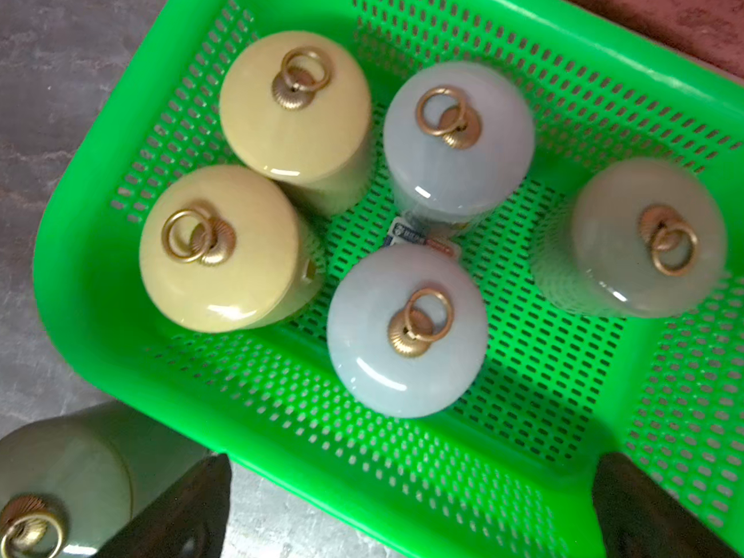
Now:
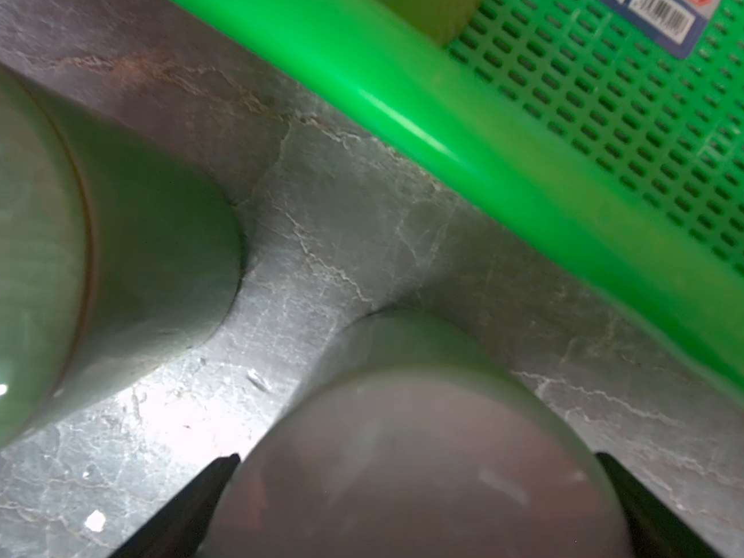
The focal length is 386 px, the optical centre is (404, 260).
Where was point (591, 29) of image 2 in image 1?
hidden
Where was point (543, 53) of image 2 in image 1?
hidden
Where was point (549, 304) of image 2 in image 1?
hidden
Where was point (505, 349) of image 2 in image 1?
hidden
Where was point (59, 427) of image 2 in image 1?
out of view
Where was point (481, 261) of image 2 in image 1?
hidden
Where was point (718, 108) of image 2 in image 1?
hidden
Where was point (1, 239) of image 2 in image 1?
[103, 499]
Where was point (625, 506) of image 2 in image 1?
on the gripper
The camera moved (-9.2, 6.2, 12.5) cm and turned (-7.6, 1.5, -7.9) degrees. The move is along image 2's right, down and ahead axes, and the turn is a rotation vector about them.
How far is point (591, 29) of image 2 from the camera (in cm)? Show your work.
In image 1: hidden, so can't triangulate
Estimated depth ≈ 15.5 cm
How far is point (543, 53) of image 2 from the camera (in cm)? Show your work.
In image 1: hidden, so can't triangulate
Estimated depth ≈ 15.3 cm
